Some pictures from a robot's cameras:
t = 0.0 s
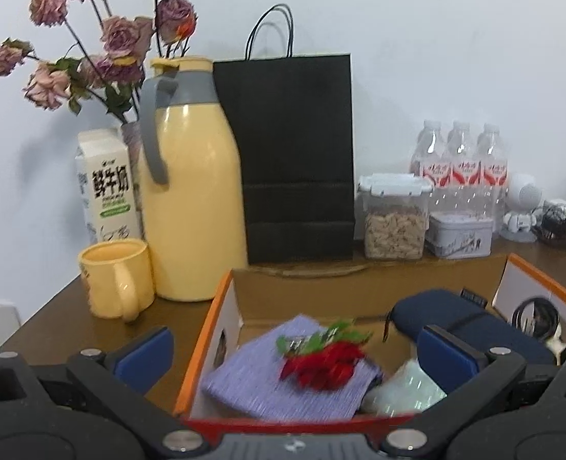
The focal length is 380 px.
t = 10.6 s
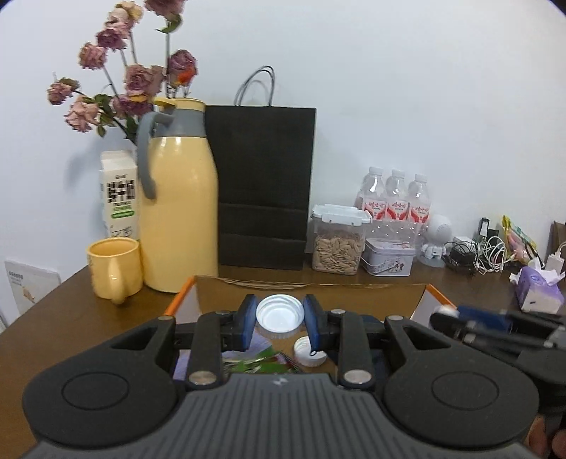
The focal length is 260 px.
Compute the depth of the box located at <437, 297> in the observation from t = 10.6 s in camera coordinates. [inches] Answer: It's roughly 12.0 inches from the lens.
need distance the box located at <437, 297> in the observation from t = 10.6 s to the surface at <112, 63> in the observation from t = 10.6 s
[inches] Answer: My estimate is 35.6 inches.
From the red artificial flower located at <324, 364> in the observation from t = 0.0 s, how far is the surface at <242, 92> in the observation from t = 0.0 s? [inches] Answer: I get 18.3 inches.
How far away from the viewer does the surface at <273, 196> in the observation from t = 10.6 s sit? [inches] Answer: Depth: 20.1 inches.
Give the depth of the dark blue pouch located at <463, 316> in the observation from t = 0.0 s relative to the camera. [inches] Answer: About 10.2 inches from the camera.
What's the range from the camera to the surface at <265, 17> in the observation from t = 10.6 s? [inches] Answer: Roughly 19.2 inches from the viewpoint.
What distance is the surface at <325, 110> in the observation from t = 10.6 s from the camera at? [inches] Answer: About 22.3 inches.
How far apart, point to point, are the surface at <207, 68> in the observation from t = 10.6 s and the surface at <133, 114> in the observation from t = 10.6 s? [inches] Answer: About 9.8 inches, straight-line.
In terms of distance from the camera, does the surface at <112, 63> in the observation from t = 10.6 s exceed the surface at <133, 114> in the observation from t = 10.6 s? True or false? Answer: true
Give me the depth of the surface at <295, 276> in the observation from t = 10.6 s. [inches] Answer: 20.3 inches, roughly.
